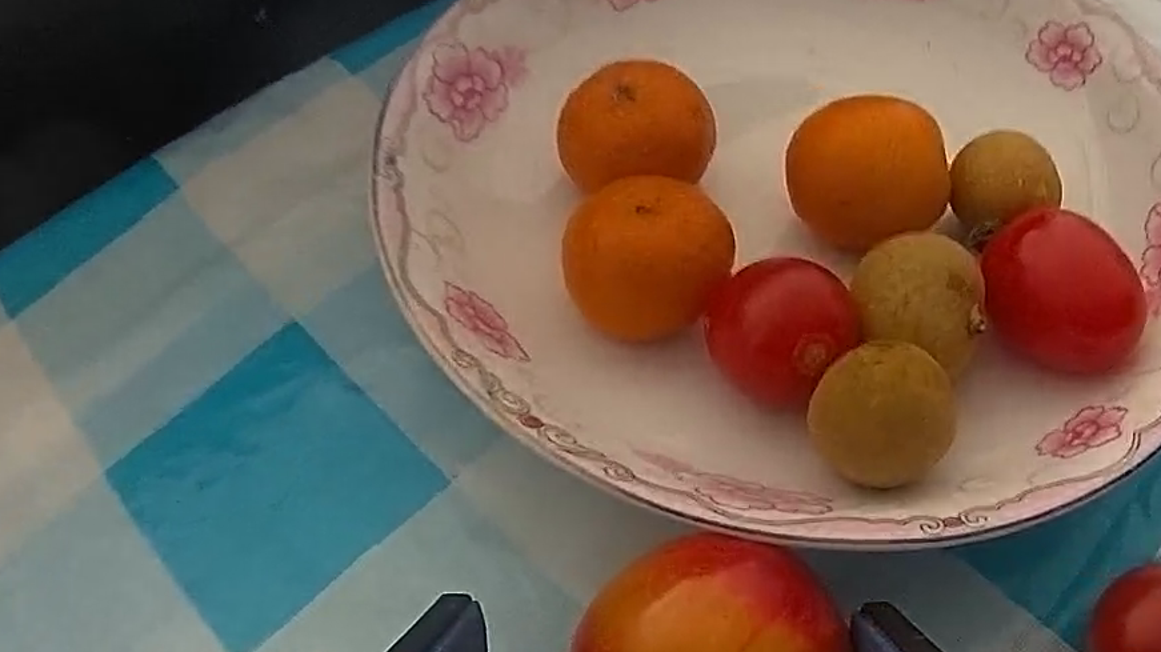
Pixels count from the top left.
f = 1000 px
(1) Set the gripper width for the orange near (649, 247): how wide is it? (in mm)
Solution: Close to 31 mm.
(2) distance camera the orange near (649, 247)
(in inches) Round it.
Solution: Looks like 7 in.
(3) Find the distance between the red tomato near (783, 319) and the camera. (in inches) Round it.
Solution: 7 in, roughly.
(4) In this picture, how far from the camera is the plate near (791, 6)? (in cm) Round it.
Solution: Roughly 24 cm.
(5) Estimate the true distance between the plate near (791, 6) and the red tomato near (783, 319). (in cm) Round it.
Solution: It's about 11 cm.
